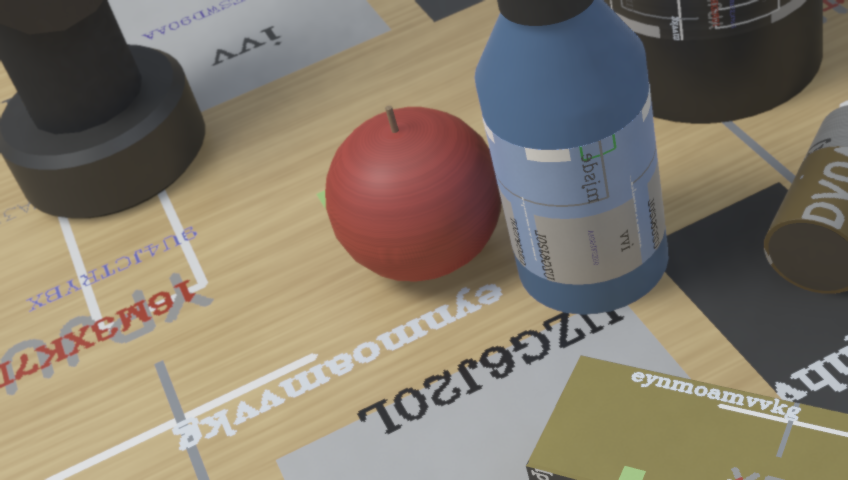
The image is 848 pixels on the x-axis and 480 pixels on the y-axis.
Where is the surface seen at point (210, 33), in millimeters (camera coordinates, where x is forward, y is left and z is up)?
(627, 105, 102)

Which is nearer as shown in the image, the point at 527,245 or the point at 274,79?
the point at 527,245

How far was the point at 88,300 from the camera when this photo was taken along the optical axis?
1.638ft

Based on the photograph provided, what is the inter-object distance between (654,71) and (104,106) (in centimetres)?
22.2

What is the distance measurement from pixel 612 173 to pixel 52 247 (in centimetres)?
25.2

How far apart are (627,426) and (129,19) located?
0.401 m

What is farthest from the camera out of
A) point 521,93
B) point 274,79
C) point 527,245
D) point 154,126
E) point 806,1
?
point 274,79

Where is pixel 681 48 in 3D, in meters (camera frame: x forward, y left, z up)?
(0.476, -0.096, 0.072)

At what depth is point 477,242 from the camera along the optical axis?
0.444m

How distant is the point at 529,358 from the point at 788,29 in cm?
16.2

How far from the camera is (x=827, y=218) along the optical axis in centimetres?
40.1

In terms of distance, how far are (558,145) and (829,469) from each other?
0.405 ft

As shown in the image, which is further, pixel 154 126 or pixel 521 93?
pixel 154 126

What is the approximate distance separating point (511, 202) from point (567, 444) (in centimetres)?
9.6

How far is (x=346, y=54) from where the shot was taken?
58.8 centimetres

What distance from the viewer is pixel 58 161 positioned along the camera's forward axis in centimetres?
51.5

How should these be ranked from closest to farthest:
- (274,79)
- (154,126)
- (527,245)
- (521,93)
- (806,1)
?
(521,93) → (527,245) → (806,1) → (154,126) → (274,79)

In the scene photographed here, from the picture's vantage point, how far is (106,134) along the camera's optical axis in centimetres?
51.8

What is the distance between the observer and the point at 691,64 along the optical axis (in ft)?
1.574

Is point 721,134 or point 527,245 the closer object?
point 527,245

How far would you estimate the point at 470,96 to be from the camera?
1.783 ft

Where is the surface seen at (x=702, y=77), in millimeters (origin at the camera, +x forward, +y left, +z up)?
(483, -106, 62)

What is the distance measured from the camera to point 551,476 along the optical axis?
1.149ft
